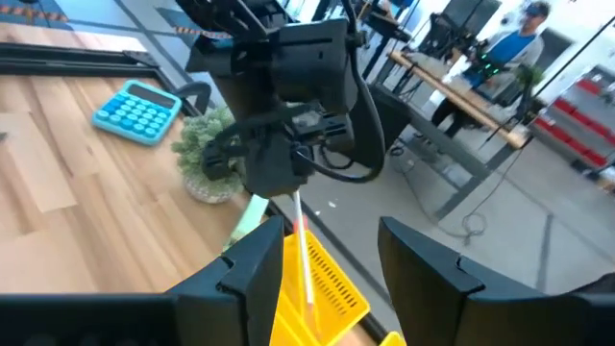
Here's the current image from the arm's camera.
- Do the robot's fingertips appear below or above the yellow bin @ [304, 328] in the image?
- above
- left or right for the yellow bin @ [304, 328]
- left
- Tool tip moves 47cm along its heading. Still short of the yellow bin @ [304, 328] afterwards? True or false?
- false
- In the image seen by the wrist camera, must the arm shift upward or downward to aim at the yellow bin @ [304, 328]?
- down
